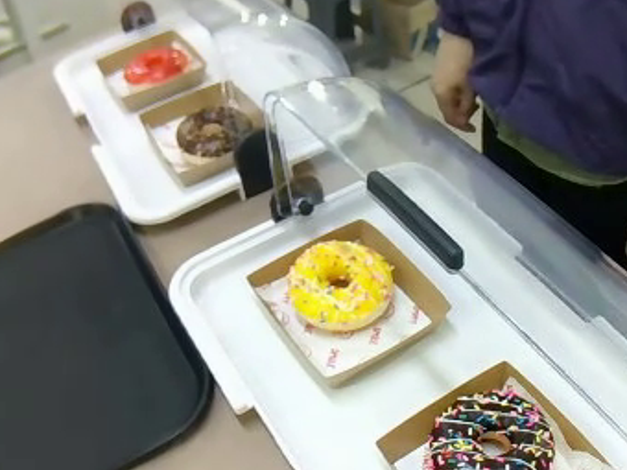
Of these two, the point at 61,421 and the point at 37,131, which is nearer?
the point at 61,421

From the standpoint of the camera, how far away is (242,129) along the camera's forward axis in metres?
0.79

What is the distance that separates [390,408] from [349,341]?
0.07 meters

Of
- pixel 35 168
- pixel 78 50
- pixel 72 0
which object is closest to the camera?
pixel 35 168

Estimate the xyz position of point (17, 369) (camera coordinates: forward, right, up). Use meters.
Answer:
(0.602, -0.292, -0.126)

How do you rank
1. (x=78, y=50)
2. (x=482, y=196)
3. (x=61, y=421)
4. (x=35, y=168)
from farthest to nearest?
(x=78, y=50)
(x=35, y=168)
(x=61, y=421)
(x=482, y=196)

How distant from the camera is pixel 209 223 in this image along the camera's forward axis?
0.71 metres

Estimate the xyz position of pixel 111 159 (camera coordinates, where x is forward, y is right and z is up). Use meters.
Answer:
(0.794, -0.248, 0.094)

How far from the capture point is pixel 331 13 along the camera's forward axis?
96.30 inches

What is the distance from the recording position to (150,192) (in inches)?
29.60

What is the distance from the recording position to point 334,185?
0.72 metres

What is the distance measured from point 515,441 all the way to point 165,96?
659mm

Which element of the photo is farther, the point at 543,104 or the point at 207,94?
the point at 207,94

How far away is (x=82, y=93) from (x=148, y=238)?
0.35 metres

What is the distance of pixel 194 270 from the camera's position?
63.6 centimetres

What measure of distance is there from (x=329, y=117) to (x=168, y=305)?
0.773 feet

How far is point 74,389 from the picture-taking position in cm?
57.6

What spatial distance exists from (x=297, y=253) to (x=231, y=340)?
104mm

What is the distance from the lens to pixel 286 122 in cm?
63.2

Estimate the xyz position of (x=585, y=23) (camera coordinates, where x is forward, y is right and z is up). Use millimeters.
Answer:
(566, 248, 202)

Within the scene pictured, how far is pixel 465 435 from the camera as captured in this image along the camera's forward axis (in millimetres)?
457

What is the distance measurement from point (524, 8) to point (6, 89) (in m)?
0.82

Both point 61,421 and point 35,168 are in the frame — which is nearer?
point 61,421
